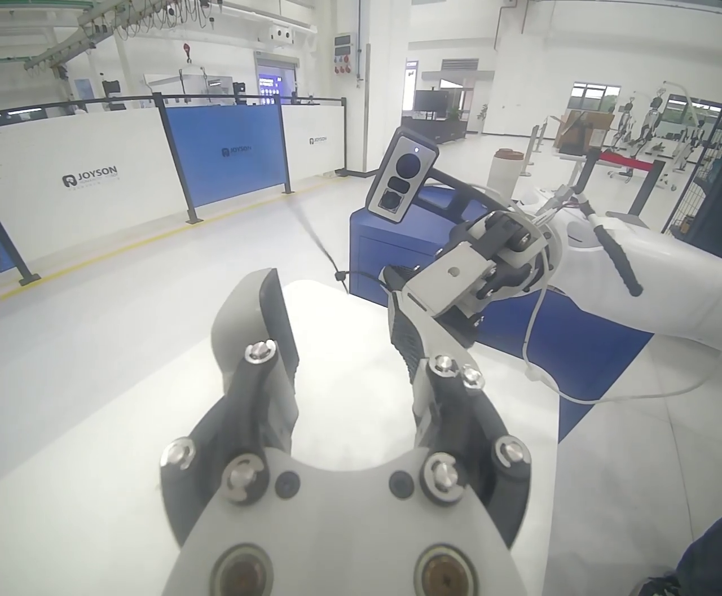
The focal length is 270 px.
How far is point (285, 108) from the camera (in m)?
3.278
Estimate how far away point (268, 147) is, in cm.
327.8
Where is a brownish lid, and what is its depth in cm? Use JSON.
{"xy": [509, 154], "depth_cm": 69.2}
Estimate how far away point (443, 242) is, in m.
0.575
